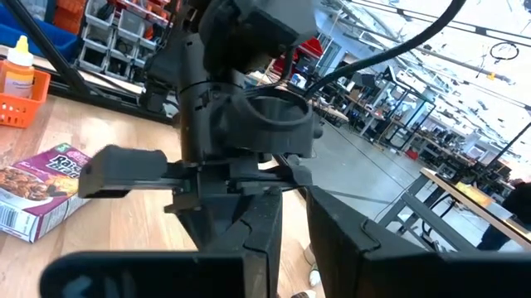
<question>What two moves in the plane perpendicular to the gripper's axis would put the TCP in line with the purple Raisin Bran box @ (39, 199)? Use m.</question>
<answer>0.248 m left / 0.090 m down</answer>
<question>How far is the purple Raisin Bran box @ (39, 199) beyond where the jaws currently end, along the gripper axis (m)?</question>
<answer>0.145 m</answer>
